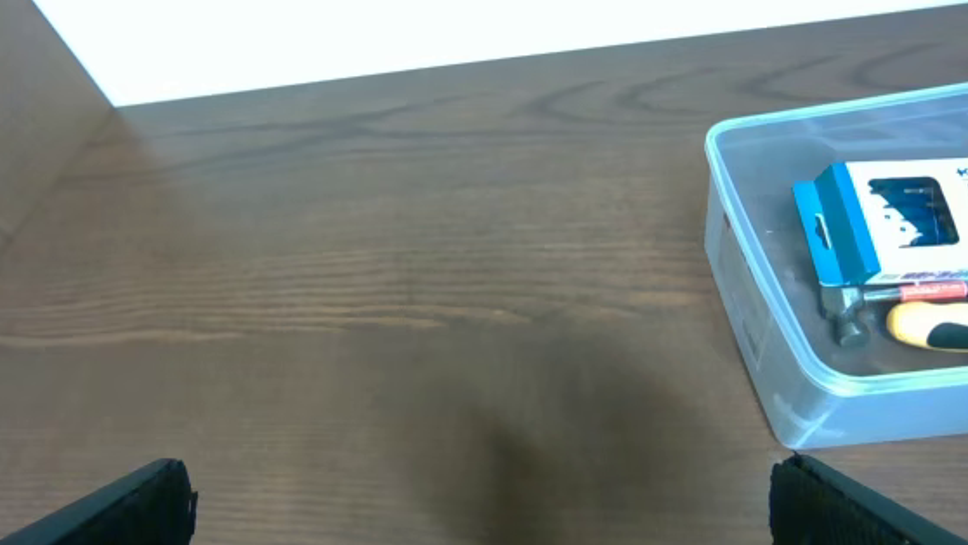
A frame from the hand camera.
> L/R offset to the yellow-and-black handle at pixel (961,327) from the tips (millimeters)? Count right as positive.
261
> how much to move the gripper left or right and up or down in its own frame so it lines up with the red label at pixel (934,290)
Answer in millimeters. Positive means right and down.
[260, 75]
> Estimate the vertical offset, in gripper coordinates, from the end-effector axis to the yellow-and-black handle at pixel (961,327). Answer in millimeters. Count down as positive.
85
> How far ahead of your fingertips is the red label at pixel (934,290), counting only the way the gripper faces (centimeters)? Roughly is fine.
22
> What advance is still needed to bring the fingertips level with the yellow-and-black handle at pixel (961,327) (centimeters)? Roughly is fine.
20
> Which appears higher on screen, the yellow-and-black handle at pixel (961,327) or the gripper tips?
the yellow-and-black handle at pixel (961,327)
